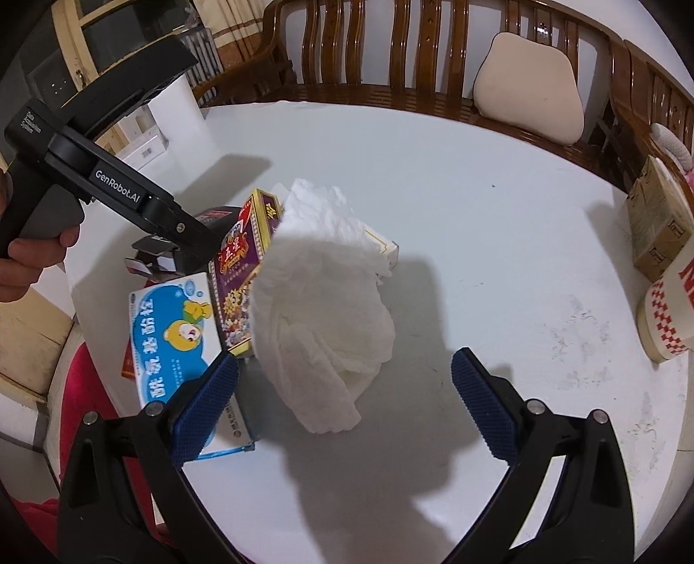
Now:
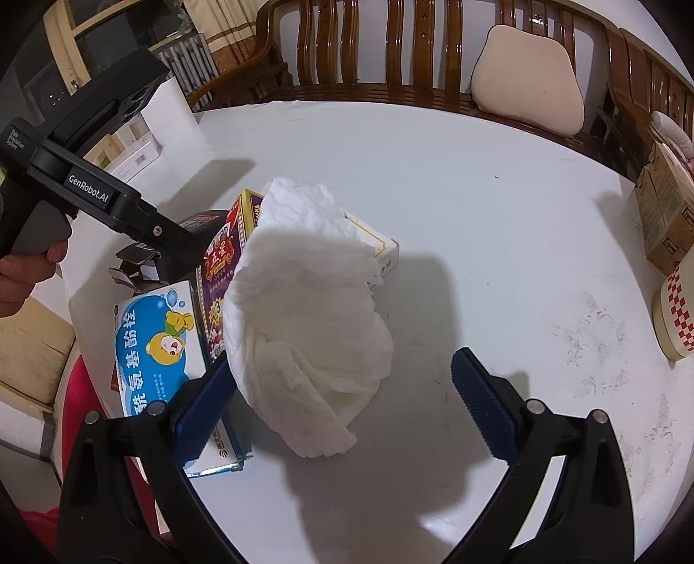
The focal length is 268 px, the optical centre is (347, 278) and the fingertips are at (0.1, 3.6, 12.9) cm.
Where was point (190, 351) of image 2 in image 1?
[207, 338]
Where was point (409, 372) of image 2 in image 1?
[407, 358]
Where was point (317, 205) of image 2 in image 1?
[333, 205]
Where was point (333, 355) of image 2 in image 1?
[344, 339]
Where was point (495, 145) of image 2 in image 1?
[493, 154]
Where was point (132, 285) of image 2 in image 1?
[150, 275]
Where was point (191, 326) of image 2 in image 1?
[208, 314]
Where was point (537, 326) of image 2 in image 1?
[523, 324]
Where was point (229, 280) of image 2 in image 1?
[245, 272]
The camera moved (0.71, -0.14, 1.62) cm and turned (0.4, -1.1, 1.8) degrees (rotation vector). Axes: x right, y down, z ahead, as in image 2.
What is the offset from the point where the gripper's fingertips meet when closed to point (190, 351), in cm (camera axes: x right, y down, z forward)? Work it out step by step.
Match in image 1: (207, 338)
Lens distortion: too large to triangulate
Estimated depth ≈ 12.0 cm
Right of the camera ≈ -8.3 cm
Down from the camera ≈ 3.9 cm
From the fingertips = (right, down, depth) − fingertips = (-8.3, 3.9, 12.0) − (0.1, 3.6, 12.9) = (-8.4, 0.3, -0.9) cm
Between the fingers? no
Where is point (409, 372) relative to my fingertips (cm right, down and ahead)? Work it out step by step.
Match in image 1: (407, 358)
Lens distortion: too large to triangulate
Estimated depth ≈ 12.9 cm
Right of the camera ≈ 3.2 cm
Down from the camera ≈ 4.8 cm
From the fingertips = (right, down, depth) − fingertips = (3.2, 4.8, 12.9) − (0.1, 3.6, 12.9) = (3.1, 1.2, 0.0) cm
Between the fingers? maybe
